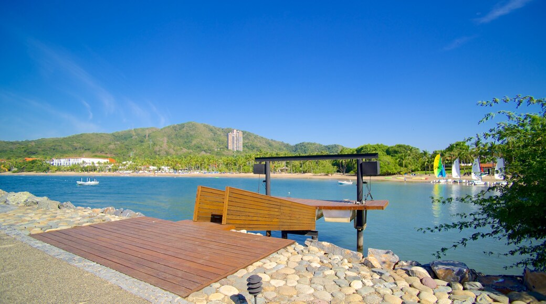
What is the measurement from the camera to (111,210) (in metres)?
14.8

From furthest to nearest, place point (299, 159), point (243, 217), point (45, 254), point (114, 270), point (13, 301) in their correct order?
point (299, 159) > point (243, 217) > point (45, 254) > point (114, 270) > point (13, 301)

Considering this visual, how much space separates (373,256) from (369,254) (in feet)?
1.53

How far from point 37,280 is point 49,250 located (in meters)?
1.80

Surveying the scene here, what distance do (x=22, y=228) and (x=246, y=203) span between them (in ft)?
19.9

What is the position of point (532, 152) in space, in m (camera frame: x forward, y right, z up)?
(4.71, 4.22, 0.00)

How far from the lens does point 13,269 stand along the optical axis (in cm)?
455

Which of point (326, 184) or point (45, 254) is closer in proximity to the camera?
point (45, 254)

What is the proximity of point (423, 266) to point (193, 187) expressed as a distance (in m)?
55.1

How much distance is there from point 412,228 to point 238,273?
15887 mm

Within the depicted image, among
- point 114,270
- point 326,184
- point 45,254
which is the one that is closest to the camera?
point 114,270

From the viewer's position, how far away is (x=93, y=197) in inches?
1417

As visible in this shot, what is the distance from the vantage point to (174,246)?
5.57 m

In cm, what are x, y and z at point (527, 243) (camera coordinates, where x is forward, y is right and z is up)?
(1137, 1000, -361)

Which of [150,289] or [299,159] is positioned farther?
[299,159]

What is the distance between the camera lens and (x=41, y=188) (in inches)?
2051

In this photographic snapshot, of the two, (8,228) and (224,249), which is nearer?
(224,249)

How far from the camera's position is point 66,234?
683cm

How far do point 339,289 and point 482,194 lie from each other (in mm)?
3283

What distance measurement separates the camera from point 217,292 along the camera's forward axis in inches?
147

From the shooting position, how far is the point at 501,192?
5297 mm

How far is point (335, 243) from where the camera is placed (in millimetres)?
13055

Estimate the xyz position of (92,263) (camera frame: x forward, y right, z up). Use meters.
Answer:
(4.75, -2.96, -1.83)
